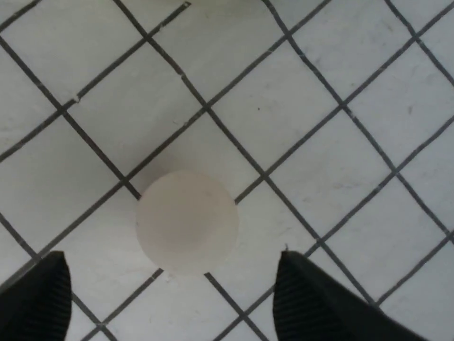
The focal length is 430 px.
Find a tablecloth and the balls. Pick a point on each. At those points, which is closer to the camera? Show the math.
Tablecloth: pixel (285, 71), depth ≈ 18.9 cm
Balls: pixel (187, 223), depth ≈ 15.3 cm
Depths: 15.3 < 18.9
Closer: balls
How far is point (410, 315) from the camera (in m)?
0.197
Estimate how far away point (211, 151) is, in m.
0.185
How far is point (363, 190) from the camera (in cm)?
19.4
